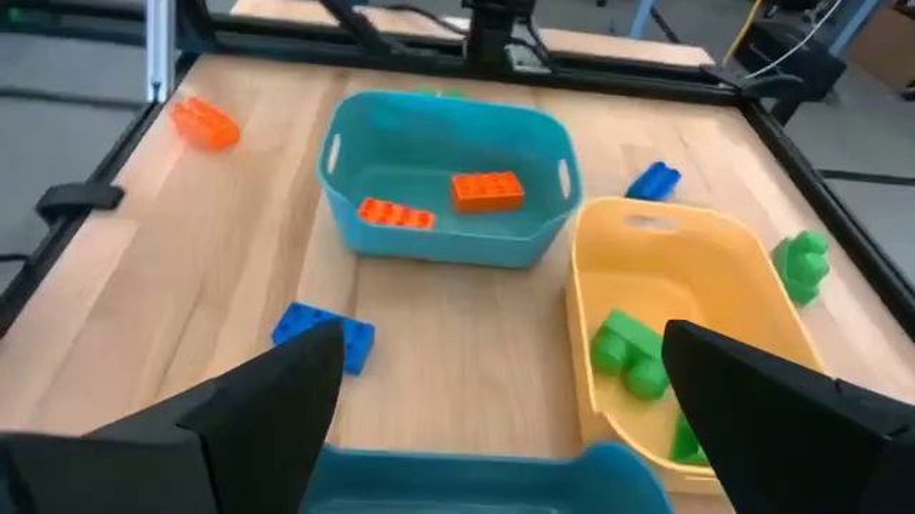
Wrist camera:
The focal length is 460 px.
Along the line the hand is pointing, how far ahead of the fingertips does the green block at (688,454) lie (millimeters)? I'd say 133 mm.
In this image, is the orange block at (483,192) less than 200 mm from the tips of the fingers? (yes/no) no
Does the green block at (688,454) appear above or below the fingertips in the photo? In the photo, the green block at (688,454) is below the fingertips.
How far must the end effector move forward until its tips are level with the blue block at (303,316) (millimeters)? 187 mm along the approach axis.
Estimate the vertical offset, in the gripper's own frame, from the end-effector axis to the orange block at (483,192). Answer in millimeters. You'd move 35 mm down.
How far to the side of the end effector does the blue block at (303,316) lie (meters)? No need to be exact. Looks like 0.12 m left.
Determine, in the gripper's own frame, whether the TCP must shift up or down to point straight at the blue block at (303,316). In the gripper's frame, the vertical direction toward the blue block at (303,316) is down.
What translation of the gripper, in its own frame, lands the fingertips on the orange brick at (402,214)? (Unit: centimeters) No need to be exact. Move the gripper 6 cm left, 5 cm down and 28 cm forward.
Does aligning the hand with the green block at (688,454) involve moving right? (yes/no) yes
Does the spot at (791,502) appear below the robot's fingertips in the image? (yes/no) Yes.
